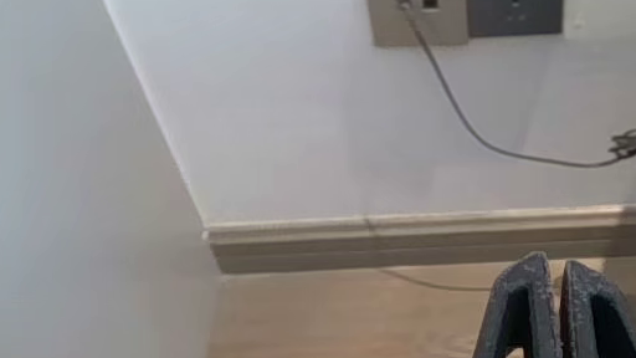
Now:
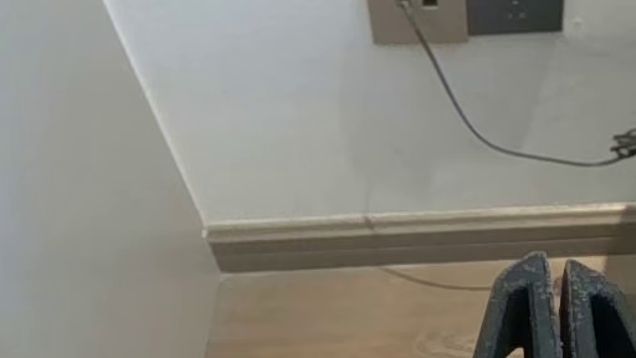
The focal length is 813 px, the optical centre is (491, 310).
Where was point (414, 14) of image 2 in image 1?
[414, 16]
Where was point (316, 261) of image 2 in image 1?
[316, 263]
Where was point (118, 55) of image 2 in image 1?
[119, 58]
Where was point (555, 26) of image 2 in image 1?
[555, 29]
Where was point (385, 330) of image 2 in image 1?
[385, 331]
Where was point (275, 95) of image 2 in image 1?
[275, 97]
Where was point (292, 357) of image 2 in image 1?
out of view
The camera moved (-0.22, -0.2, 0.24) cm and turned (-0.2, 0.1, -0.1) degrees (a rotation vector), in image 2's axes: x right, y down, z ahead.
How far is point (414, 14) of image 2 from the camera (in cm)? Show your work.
Same point in image 1: (414, 16)
Lens distortion: small
With the camera's turn undone = (414, 16) rotated by (0.2, -0.1, 0.1) degrees = (413, 13)
Disparity in x = 413 - 414 = -1 px, too small to triangulate
Estimated depth ≈ 71.6 cm
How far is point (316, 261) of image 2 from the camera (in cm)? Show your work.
Same point in image 1: (316, 263)
Lens distortion: small
With the camera's turn undone = (316, 263) rotated by (0.2, -0.1, 0.1) degrees = (315, 260)
Disparity in x = 315 - 316 = -1 px, too small to triangulate
Estimated depth ≈ 97.9 cm
